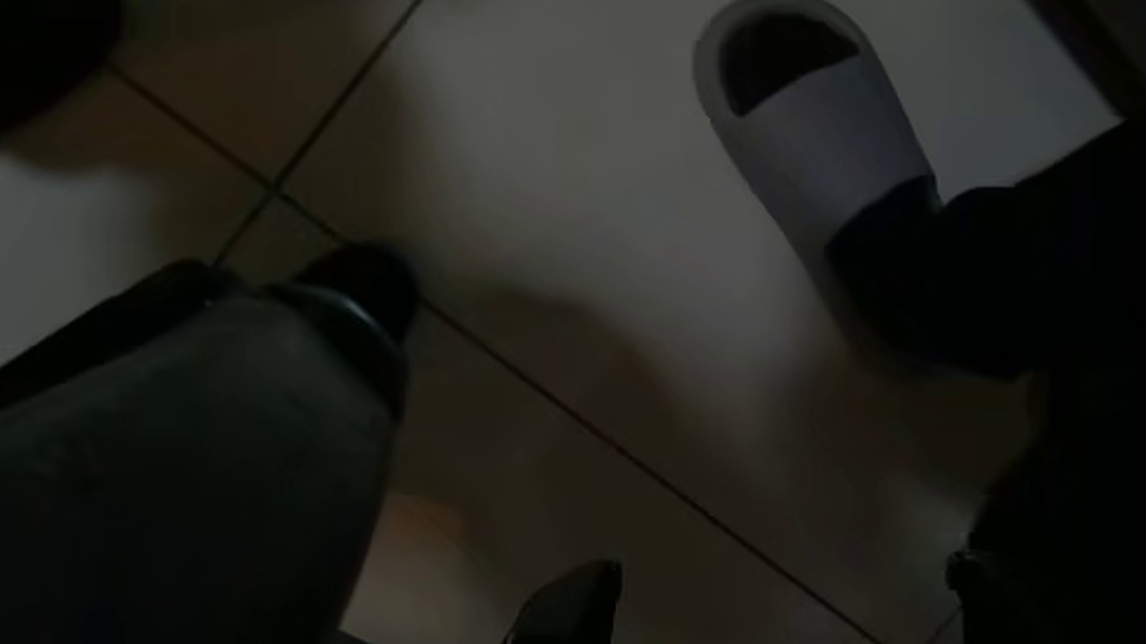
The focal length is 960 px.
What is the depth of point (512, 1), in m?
0.526
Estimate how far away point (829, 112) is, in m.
0.532
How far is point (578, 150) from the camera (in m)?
0.556
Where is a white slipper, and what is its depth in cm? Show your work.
Pixel: (815, 140)
Edges: (748, 186), (894, 89)
Span in the image = √((894 − 748)² + (186 − 89)²) = 175 px
Physical span ≈ 9.9 cm
Depth = focal length × physical span ÷ span in the image = 960 × 9.9 ÷ 175 = 54.3 cm
